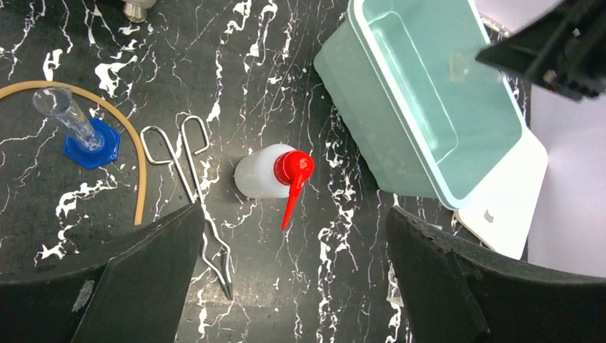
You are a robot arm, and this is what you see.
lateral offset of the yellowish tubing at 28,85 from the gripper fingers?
27.8 centimeters to the left.
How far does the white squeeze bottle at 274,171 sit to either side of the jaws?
2.1 centimeters to the left.
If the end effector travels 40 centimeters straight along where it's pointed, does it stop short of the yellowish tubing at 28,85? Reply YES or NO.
NO.
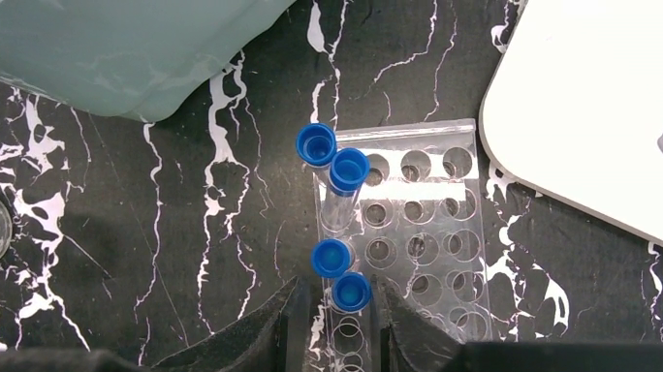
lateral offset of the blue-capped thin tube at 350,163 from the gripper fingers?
0.6 centimeters to the right.
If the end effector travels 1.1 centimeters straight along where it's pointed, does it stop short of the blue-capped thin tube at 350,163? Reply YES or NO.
YES.
